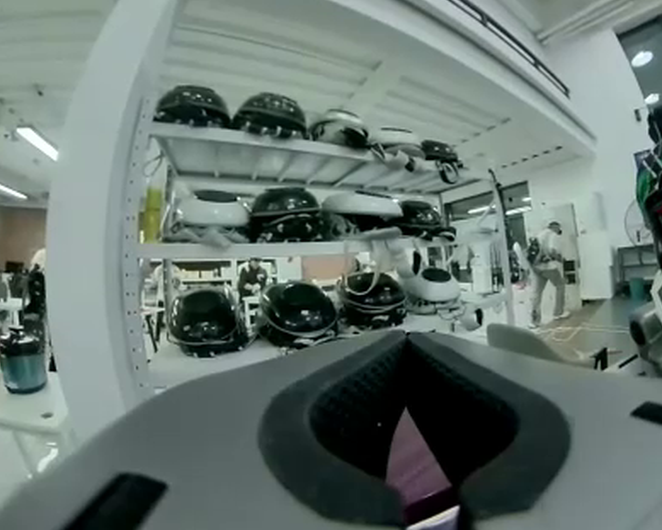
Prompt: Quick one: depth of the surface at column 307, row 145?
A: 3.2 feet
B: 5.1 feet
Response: A: 3.2 feet

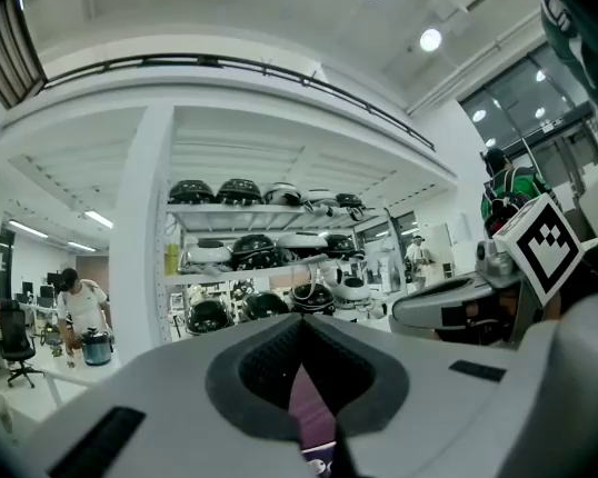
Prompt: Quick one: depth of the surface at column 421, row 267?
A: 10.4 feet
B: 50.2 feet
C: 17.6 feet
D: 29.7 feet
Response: A: 10.4 feet

